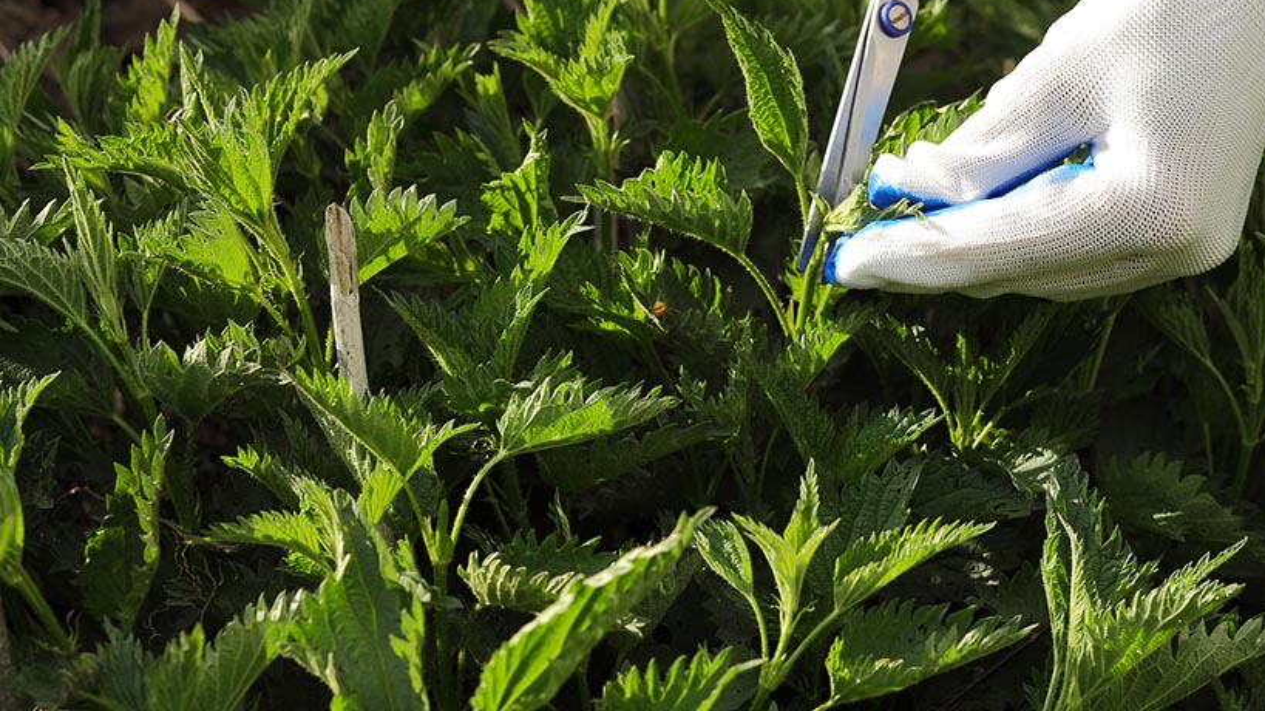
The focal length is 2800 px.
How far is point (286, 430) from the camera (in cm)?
83.2
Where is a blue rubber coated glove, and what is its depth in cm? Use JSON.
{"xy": [1139, 105], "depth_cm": 87.6}
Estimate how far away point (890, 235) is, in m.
0.845
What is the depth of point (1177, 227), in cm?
86.1
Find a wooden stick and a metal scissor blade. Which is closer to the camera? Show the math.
Wooden stick: at (346, 297), depth ≈ 80.9 cm
Metal scissor blade: at (864, 95), depth ≈ 89.3 cm
Depths: 80.9 < 89.3
Closer to the camera: wooden stick
